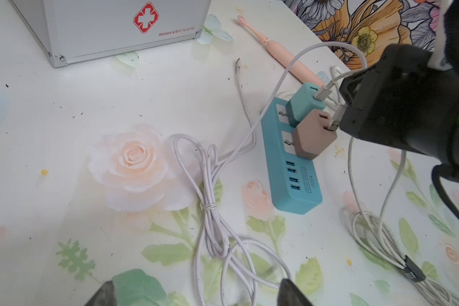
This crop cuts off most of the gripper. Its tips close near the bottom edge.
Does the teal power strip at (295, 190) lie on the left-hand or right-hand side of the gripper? right
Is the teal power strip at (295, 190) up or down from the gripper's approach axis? down
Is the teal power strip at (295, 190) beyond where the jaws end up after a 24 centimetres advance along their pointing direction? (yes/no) no
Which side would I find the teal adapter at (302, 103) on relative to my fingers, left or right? right
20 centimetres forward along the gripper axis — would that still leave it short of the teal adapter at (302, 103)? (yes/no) yes
